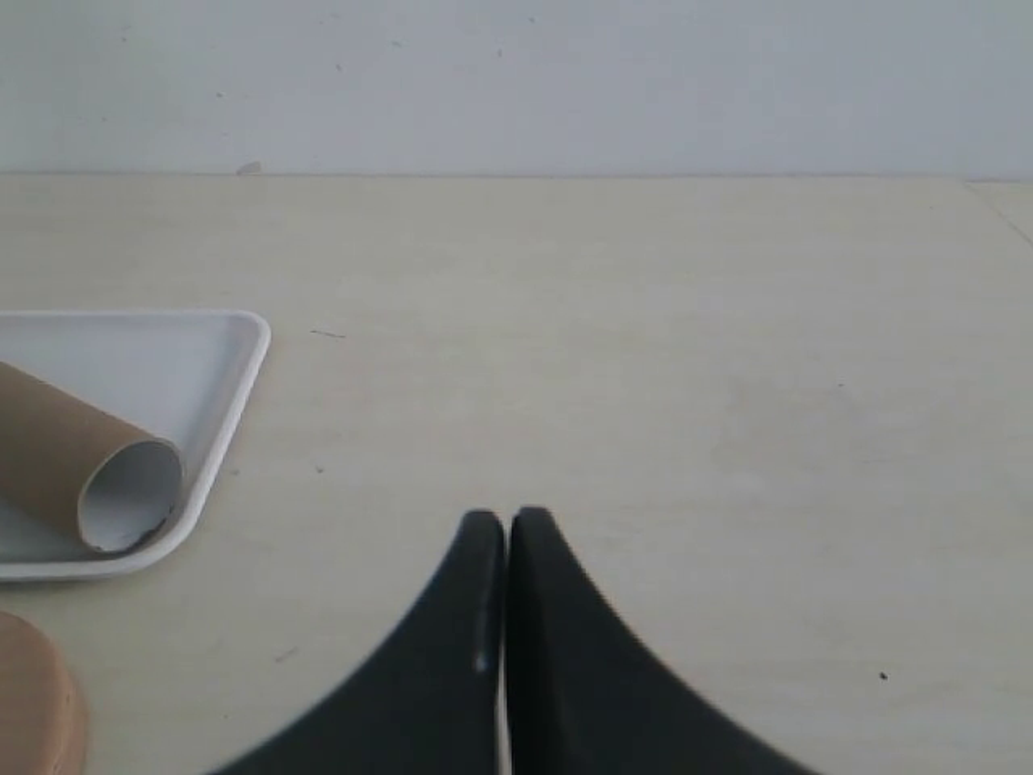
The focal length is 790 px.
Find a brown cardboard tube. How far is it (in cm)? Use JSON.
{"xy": [81, 469], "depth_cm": 31.8}
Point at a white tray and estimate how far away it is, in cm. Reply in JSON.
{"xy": [173, 372], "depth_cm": 44.1}
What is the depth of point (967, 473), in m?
0.37
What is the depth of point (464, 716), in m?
0.07
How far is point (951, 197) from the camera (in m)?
0.62
